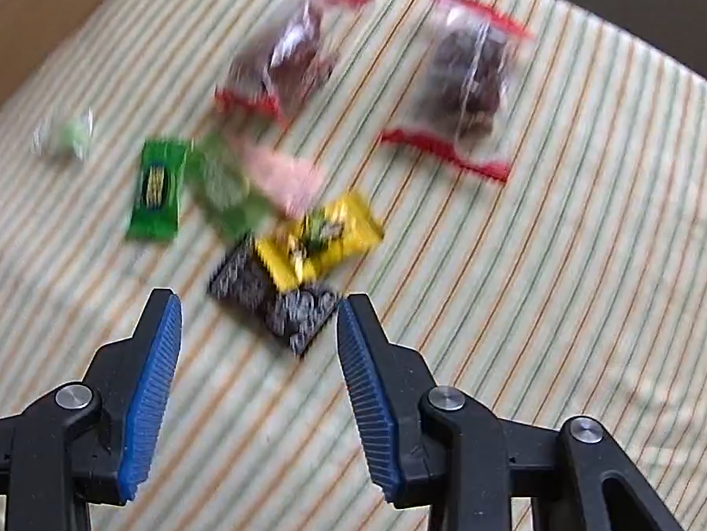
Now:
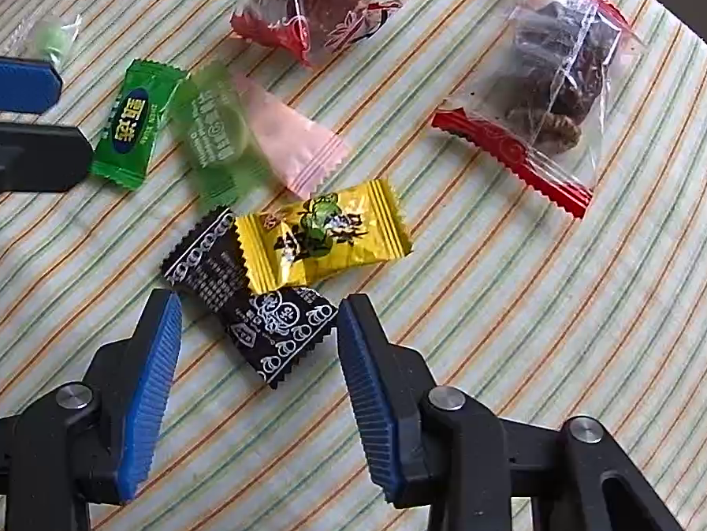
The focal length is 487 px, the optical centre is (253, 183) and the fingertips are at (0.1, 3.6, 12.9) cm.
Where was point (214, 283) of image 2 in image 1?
[249, 290]
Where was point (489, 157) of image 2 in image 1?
[428, 155]
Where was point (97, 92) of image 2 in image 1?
[121, 170]
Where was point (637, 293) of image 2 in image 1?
[566, 226]
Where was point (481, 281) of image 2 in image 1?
[443, 244]
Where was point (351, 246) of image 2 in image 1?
[342, 243]
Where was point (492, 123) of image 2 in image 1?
[424, 131]
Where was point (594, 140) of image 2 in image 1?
[508, 122]
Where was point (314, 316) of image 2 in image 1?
[324, 304]
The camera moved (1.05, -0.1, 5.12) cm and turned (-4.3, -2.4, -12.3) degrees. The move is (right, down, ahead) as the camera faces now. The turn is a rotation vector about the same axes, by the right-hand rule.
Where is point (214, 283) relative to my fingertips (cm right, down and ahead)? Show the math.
In image 1: (249, 290)
Lens distortion: small
With the camera's turn undone = (249, 290) rotated by (4.3, 2.4, 12.3) degrees = (251, 251)
Shift in x = 251 - 214 = 37 px
Pixels from centre = 251 - 253 = -2 px
Depth = (focal length * move right - pixels from centre * move ahead) / shift = (487 * 1.05 - (-2) * 5.12) / 37 = (511.35 - (-10.24)) / 37 = 521.59 / 37 = 14.1 cm
Right of the camera = (x - centre x) * depth / focal length = (214 - 253) * 14.1 / 487 = -1.1 cm
Down from the camera = (y - centre y) * depth / focal length = (283 - 183) * 14.1 / 487 = 2.9 cm
From the fingertips = (right, down, depth) - fingertips = (-1.1, 2.9, 14.1) - (0.1, 3.6, 12.9) = (-1.2, -0.7, 1.2) cm
Would closing now pinch that exact spot? maybe
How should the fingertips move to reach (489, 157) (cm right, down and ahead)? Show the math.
In image 1: (428, 155)
Lens distortion: too large to triangulate
Depth by eye: about 13.7 cm
Right of the camera: about 7.2 cm
Down from the camera: about -0.8 cm
From the fingertips = (right, down, depth) - fingertips = (7.2, -0.8, 13.7) - (0.1, 3.6, 12.9) = (7.1, -4.4, 0.8) cm
Would closing now pinch that exact spot? no
